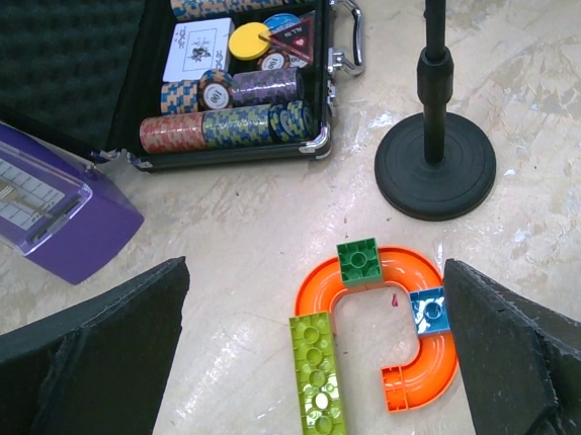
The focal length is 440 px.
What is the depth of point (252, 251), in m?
0.405
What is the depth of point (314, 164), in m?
0.433
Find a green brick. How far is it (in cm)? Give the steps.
Pixel: (321, 409)
Edges: (297, 378), (336, 372)
Size in the image = sqrt((336 - 297)^2 + (378 - 372)^2) = 39 px
Real size: about 3.0 cm
Depth = focal length * real size / size in the image = 440 * 3.0 / 39 = 33.8 cm
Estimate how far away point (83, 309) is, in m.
0.098
